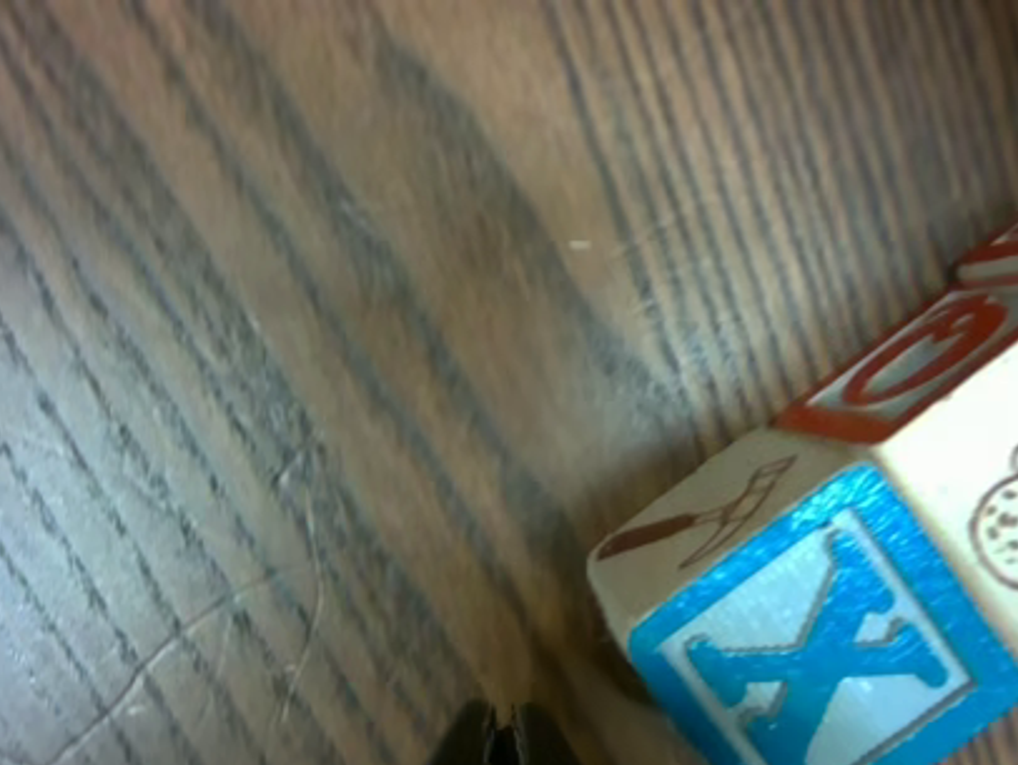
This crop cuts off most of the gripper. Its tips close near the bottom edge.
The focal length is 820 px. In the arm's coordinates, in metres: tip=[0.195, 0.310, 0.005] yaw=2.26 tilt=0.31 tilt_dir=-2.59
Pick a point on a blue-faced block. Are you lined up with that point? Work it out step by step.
Blue-faced block: at (821, 660)
Spot straight below the gripper: (493, 693)
Gap right in the image ≈ 0.030 m
Gap up in the image ≈ 0.016 m
Image right, in the arm's axes = (cos(yaw), sin(yaw)) = (cos(2.26), sin(2.26)) = (-0.636, 0.772)
Image up, in the arm's axes = (-sin(yaw), cos(yaw)) = (-0.772, -0.636)
Move = gap right · image right + gap up · image up = 0.030 · (-0.636, 0.772) + 0.016 · (-0.772, -0.636) = (-0.031, 0.013) m
New position = tip + move = (0.195, 0.310) + (-0.031, 0.013) = (0.164, 0.323) m
Distance to move = √((-0.031)² + 0.013²) = 0.034 m
Lined up (within 0.02 m)? 0.034 ≥ 0.02, so no
